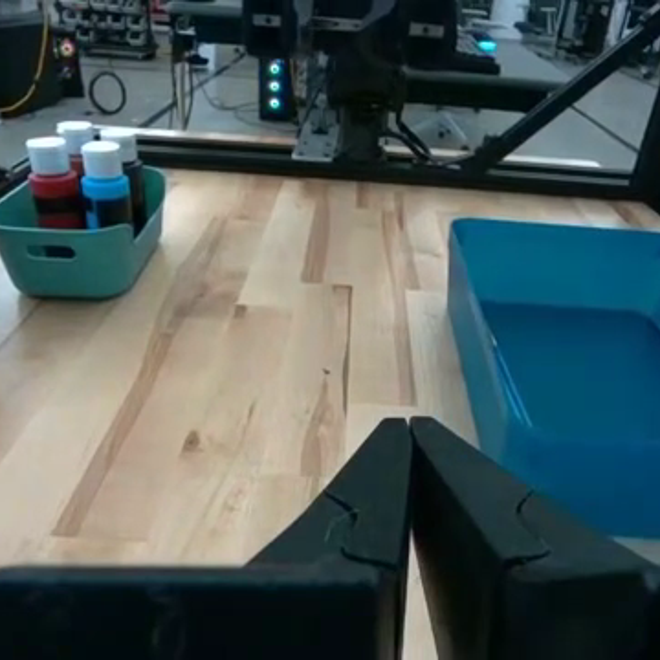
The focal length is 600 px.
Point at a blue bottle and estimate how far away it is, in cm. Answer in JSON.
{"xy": [103, 182], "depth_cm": 44.0}
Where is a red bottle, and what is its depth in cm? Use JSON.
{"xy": [54, 184], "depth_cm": 44.2}
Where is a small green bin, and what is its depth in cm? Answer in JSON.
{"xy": [66, 264], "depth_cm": 42.0}
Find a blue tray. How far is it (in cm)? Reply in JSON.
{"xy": [576, 301], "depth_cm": 48.3}
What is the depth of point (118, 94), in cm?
481.1
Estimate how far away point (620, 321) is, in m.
0.470
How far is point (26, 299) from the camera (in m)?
0.440
